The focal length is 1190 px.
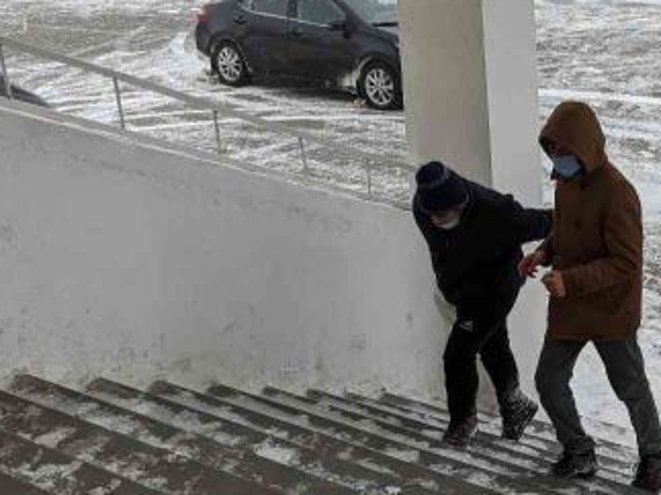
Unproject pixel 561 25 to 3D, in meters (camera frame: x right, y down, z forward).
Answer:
(3.41, -3.29, 17.26)

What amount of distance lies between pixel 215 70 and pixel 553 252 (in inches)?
435

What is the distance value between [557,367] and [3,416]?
1976 millimetres

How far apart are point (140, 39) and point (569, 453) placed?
572 inches

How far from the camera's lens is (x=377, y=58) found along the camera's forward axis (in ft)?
43.2

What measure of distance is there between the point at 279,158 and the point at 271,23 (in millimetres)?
3380

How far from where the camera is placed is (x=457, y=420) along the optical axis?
5.00m

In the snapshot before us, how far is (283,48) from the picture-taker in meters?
14.1

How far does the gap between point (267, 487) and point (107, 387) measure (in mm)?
1251

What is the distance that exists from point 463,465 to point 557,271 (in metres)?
0.89

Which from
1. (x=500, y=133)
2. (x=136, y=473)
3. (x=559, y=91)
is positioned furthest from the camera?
(x=559, y=91)

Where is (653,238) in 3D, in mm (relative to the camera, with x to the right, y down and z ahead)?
(2473, -62, 8953)

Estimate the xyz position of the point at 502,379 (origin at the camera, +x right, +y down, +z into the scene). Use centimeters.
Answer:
(73, 56, 510)

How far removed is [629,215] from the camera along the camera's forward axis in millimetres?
4173

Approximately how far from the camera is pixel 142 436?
435 centimetres

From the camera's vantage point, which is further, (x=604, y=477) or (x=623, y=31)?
(x=623, y=31)

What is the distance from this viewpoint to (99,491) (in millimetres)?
3750

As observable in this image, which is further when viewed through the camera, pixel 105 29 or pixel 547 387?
pixel 105 29

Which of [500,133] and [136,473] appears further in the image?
[500,133]

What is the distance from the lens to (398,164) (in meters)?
6.07

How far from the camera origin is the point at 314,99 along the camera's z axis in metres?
13.9

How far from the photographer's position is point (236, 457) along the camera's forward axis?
14.0 ft

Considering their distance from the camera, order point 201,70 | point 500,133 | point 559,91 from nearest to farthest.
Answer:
point 500,133
point 559,91
point 201,70
